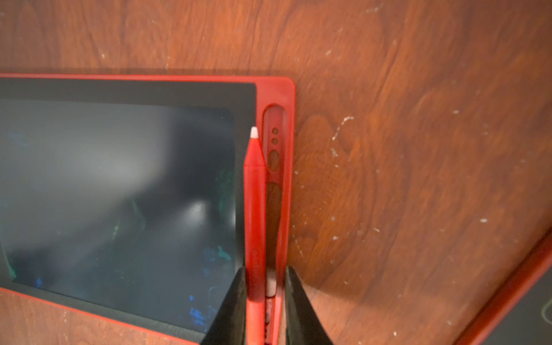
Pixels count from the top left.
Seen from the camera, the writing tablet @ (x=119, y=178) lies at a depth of 9.7 centimetres.
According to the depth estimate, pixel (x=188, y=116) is 8.3 centimetres from the camera.
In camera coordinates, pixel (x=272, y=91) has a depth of 7.5 centimetres.
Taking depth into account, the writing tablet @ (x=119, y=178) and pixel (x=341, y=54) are 11.3 centimetres apart.
